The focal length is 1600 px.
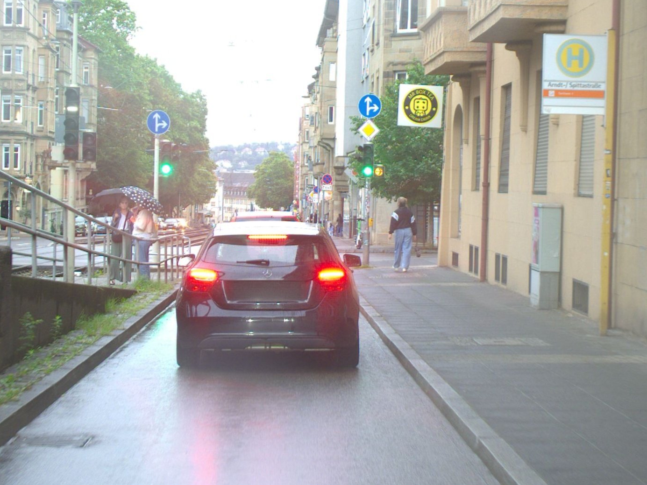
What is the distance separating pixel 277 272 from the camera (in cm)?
1479

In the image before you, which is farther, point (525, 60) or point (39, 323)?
point (525, 60)

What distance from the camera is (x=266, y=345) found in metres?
14.8

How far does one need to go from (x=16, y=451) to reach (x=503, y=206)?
856 inches

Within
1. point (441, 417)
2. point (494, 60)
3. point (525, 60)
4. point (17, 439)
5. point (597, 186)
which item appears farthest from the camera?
point (494, 60)

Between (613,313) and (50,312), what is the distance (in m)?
8.13

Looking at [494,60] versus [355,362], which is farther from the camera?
[494,60]

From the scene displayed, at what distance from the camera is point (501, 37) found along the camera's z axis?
25757mm

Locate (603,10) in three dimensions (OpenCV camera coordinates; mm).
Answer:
(3726, -3069, 21334)

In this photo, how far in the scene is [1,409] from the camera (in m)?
11.0

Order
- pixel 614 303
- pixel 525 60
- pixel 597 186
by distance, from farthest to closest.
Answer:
pixel 525 60, pixel 597 186, pixel 614 303

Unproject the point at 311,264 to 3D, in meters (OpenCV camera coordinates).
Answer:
(-0.11, 0.21, 14.87)

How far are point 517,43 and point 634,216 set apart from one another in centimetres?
839

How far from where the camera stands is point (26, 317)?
13885mm

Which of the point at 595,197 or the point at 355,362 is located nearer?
the point at 355,362

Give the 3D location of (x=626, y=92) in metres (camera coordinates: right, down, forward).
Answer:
(3.45, -1.70, 18.29)

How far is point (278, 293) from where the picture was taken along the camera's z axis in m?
14.7

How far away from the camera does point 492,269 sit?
3296 cm

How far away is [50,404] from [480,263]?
23.8 m

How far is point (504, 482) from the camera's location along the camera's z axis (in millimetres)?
8994

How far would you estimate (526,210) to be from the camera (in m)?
28.1

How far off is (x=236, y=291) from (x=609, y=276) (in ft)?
24.4

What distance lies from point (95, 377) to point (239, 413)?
249cm
